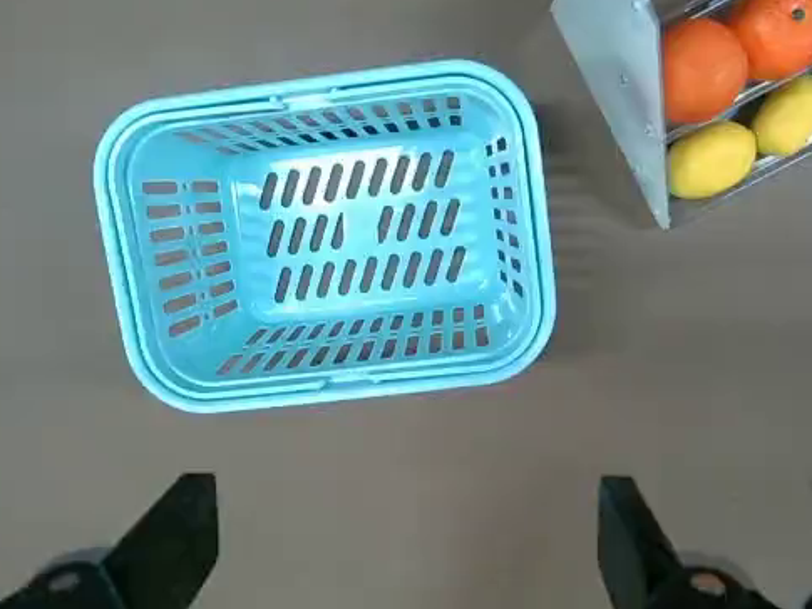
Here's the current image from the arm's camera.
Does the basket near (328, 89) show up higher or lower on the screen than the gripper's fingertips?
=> Higher.
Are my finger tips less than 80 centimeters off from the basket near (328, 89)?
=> Yep.
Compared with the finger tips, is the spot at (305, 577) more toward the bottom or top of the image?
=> Bottom.
